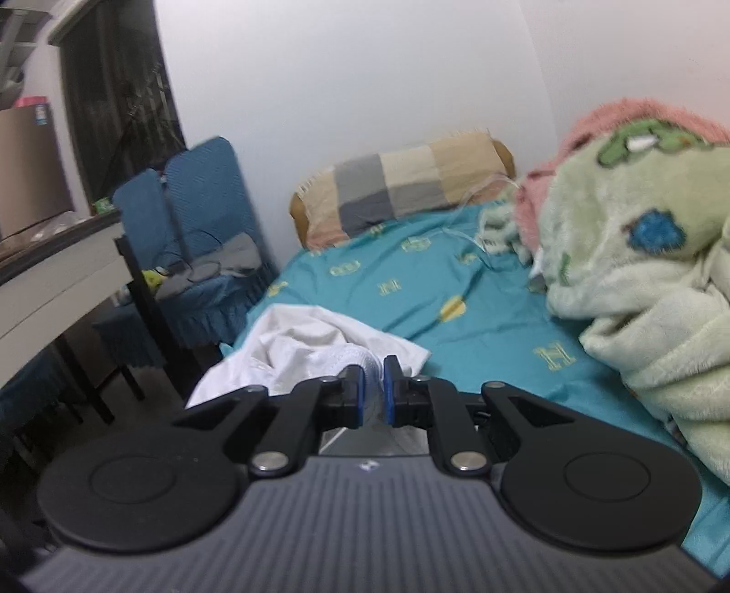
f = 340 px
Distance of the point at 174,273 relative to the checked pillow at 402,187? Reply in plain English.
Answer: Approximately 94.3cm.
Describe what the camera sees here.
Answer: A bedroom with a teal-sheeted bed, a white cloth held up near the gripper, a pile of fuzzy blankets on the right and blue-covered chairs on the left.
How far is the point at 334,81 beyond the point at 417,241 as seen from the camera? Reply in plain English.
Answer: by 28.2cm
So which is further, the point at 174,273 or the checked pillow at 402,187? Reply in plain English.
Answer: The point at 174,273 is the more distant one.
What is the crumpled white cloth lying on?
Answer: It's lying on the bed, on top of the teal sheet.
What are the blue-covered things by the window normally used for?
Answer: Sitting on.
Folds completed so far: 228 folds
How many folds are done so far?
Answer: 228 folds are done so far.
